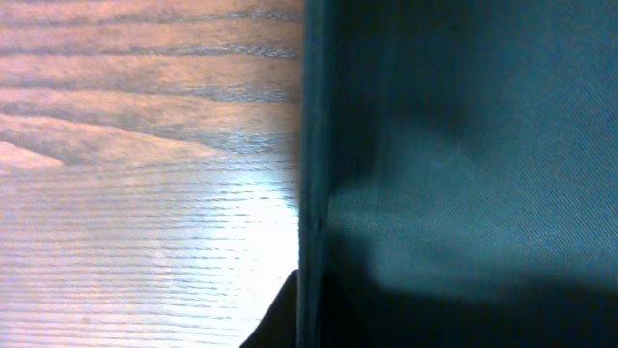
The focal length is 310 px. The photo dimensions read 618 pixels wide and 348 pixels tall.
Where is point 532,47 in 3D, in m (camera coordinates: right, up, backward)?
(0.071, 0.041, -0.100)

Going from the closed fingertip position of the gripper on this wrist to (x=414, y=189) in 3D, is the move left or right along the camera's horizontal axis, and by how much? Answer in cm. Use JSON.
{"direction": "right", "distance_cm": 3.9}

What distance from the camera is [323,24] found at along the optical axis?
106mm

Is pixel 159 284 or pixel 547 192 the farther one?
pixel 159 284

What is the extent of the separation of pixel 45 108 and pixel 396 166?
5.67 inches

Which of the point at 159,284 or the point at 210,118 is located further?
the point at 159,284

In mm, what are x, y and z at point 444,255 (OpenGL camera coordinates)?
(51, -31, -120)

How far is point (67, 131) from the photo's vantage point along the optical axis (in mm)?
130

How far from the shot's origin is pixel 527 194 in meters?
0.111

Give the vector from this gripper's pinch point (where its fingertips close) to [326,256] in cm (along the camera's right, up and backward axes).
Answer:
(0.7, 0.1, -2.9)

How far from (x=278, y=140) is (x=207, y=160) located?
0.031 m

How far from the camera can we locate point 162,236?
0.447 ft

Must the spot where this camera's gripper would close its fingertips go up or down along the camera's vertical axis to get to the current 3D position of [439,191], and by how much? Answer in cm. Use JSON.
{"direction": "up", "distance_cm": 2.7}

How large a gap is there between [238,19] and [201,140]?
47 mm

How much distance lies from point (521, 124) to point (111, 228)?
0.555 feet

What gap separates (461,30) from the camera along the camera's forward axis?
10.1cm

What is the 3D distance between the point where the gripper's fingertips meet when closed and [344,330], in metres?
0.037

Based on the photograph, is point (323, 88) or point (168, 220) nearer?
point (323, 88)

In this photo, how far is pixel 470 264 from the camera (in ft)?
0.392

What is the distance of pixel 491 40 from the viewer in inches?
3.97

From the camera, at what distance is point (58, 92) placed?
12.6 cm

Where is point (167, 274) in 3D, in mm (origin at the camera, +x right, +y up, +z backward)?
(-65, -45, -141)

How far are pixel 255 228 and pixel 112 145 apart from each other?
0.225 feet

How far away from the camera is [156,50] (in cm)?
11.8
